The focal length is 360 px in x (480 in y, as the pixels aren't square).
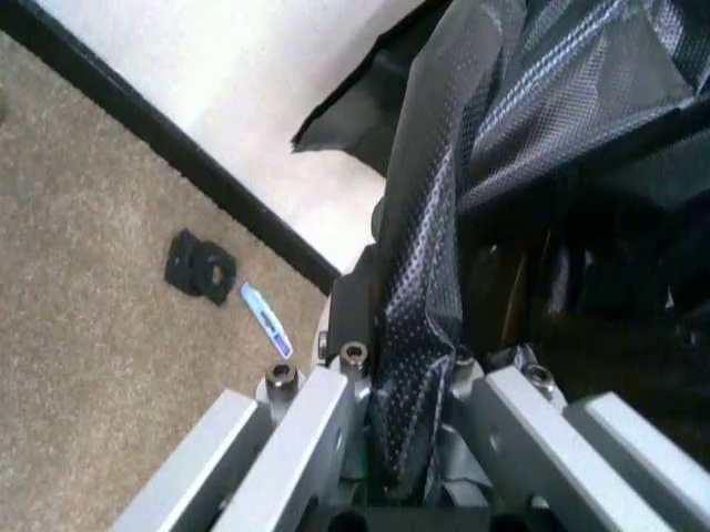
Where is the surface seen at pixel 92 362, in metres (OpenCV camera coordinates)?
(-0.261, 0.071, 0.357)

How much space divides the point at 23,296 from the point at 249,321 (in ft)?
0.78

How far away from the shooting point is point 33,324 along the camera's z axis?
329mm

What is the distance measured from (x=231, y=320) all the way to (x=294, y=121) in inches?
8.53

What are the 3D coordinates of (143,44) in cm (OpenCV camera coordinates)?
(-20.8, -16.7, 35.5)

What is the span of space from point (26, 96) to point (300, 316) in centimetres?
37.1

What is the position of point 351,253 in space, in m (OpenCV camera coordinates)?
(-0.003, -0.017, 0.549)

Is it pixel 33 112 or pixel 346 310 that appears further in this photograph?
pixel 33 112

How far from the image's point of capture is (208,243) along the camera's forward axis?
0.47 m

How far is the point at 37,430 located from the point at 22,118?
0.23m

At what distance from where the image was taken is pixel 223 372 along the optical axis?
458mm

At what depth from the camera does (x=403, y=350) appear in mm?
90

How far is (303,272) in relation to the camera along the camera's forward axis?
57.9cm

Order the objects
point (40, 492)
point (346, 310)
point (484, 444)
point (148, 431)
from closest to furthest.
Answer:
point (484, 444) → point (346, 310) → point (40, 492) → point (148, 431)

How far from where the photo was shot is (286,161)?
0.44 metres

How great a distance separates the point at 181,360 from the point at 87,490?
125mm

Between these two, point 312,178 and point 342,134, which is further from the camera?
point 312,178

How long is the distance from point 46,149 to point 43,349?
15.2 cm

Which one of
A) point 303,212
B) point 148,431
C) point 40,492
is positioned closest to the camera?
point 40,492

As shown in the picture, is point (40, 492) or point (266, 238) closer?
point (40, 492)

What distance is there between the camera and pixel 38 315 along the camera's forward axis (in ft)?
1.09

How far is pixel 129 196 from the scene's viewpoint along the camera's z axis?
1.351 ft

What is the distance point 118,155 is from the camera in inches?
16.13
